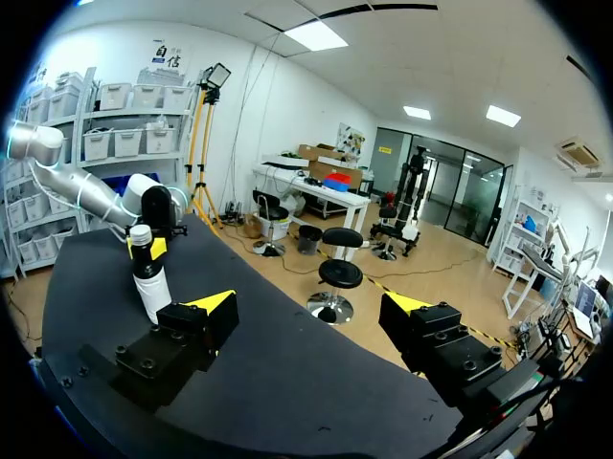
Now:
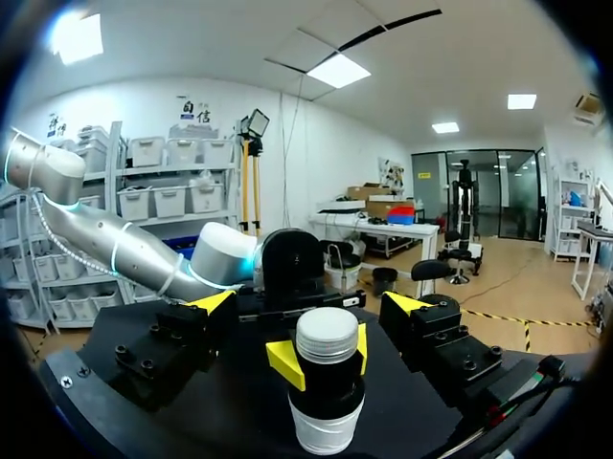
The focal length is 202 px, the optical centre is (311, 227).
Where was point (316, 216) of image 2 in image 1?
[259, 166]
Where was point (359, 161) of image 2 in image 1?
[319, 121]
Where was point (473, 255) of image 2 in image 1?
[405, 236]
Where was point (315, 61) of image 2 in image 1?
[294, 23]
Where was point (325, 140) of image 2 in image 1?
[288, 96]
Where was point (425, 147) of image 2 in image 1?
[394, 124]
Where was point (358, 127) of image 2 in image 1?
[327, 90]
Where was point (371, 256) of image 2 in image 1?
[308, 213]
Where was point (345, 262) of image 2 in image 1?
[272, 214]
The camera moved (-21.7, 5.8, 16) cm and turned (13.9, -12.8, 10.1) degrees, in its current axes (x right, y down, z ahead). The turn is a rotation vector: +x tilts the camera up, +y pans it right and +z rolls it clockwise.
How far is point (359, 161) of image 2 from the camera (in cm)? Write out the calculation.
In image 1: (319, 121)
Lens distortion: too large to triangulate
Depth by eye ~ 337.1 cm
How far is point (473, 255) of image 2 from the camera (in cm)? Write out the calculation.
In image 1: (405, 236)
Lens distortion: too large to triangulate
Depth by eye ~ 205.0 cm
